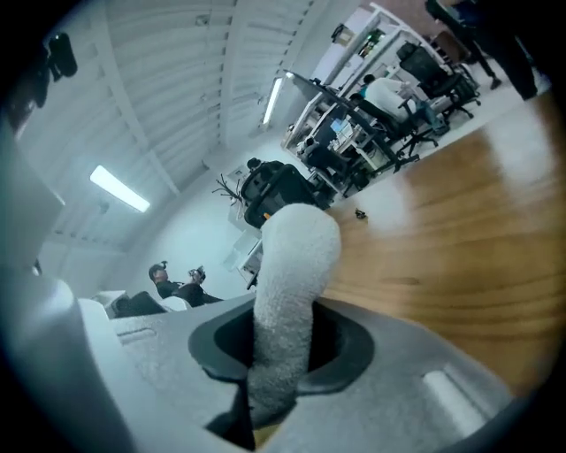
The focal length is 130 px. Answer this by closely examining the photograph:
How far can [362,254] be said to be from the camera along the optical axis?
231 millimetres

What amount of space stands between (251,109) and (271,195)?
10.262ft

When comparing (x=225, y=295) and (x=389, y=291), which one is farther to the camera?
(x=225, y=295)

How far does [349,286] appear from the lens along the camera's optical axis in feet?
0.67

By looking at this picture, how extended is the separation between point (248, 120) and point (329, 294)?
393.4 cm

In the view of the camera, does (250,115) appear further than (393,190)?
Yes

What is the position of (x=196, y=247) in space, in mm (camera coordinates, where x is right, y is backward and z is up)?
(-1731, -2327, -386)

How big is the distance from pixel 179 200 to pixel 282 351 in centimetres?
329.4

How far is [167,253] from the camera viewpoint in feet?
7.00

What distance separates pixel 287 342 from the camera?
7.2 cm

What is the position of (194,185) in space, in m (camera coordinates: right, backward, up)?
(-2.008, -2.545, 0.931)

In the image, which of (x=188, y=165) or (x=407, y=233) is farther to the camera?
(x=188, y=165)

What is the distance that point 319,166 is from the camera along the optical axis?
82.16 inches

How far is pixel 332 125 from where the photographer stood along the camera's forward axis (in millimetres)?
1988

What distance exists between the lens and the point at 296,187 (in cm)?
93.1

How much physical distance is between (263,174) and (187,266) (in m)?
2.46

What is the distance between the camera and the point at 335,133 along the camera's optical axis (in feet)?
7.29

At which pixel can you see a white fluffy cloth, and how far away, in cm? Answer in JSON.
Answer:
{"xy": [289, 284], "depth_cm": 7.4}
